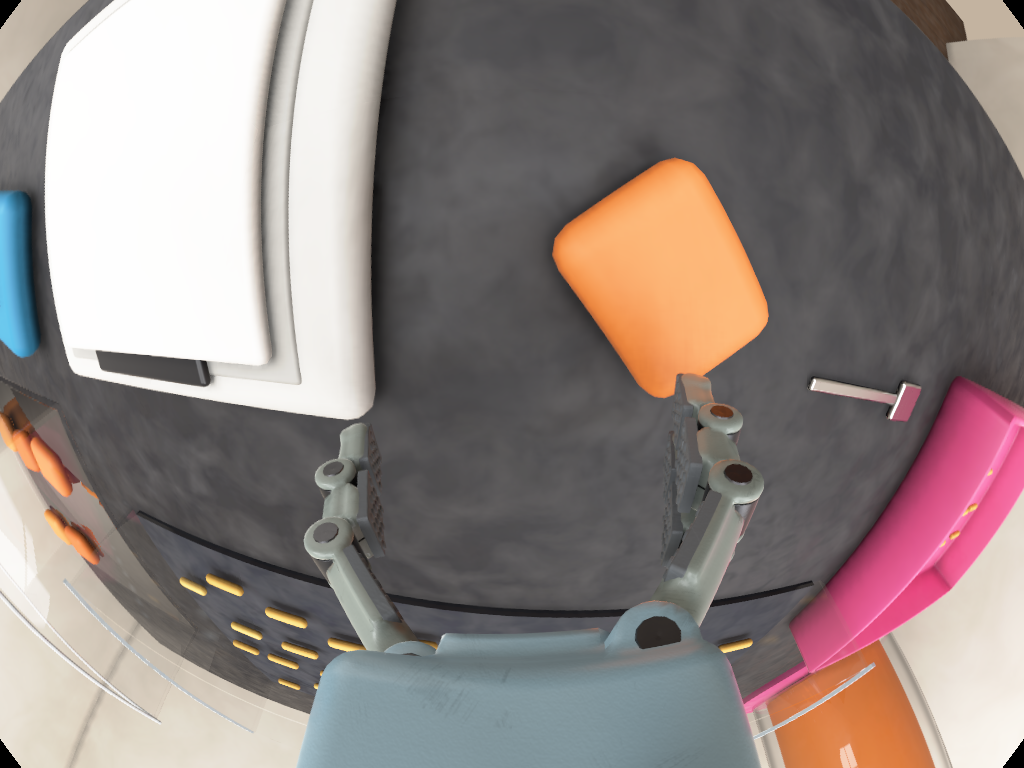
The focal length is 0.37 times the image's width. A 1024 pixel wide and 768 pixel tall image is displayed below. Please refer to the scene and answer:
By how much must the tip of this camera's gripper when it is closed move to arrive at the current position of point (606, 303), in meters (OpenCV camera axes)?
(0.034, -0.052, 0.001)

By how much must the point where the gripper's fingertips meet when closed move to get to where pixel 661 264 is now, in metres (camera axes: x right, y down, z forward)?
(0.055, -0.067, -0.009)

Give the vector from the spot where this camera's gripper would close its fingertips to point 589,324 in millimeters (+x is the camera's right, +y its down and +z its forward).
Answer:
(33, -48, 32)

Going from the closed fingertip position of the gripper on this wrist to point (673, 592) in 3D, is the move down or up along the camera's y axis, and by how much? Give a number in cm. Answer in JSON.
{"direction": "down", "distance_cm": 2.0}

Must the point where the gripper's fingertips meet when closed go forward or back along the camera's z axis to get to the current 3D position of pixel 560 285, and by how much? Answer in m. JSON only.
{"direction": "forward", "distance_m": 0.024}

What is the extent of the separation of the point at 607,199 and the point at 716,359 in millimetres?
86

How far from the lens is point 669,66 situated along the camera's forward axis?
118 millimetres

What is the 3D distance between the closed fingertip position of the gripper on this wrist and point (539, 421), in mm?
57

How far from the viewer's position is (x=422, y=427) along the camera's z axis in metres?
0.20

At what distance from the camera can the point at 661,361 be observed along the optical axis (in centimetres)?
15.4

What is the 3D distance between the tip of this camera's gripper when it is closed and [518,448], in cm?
6.6

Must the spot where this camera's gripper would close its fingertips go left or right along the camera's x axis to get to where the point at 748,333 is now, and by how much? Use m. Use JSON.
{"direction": "right", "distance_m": 0.105}

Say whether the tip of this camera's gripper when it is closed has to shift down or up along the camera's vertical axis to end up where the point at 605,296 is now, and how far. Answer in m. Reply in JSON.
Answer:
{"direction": "up", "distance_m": 0.054}

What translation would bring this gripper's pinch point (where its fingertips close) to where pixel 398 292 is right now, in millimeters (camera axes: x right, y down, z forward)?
(-58, -63, 25)

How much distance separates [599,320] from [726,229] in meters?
0.07

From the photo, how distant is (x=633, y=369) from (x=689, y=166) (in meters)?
0.09

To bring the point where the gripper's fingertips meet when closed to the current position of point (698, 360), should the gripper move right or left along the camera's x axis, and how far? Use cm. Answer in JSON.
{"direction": "right", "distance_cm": 7.9}

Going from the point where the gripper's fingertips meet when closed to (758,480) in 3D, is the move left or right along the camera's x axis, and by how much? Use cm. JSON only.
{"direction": "right", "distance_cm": 5.6}

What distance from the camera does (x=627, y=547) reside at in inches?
9.79

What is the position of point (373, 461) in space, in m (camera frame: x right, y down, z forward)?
(-0.051, 0.029, 0.130)
